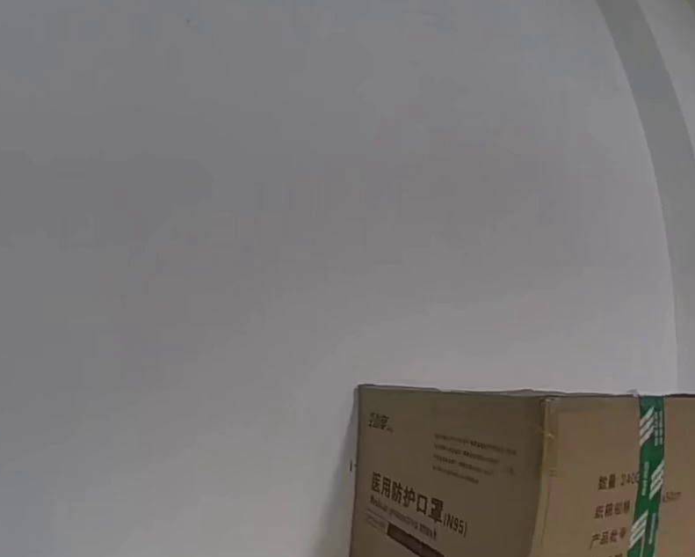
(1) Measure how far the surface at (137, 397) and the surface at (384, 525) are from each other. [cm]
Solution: Approximately 59.7 centimetres.
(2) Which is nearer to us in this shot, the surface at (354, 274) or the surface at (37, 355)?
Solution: The surface at (37, 355).
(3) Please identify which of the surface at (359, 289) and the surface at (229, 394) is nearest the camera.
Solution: The surface at (229, 394).
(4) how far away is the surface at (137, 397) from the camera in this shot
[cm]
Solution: Approximately 96.3 centimetres.
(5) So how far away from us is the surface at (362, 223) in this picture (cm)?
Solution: Approximately 124.6 centimetres.
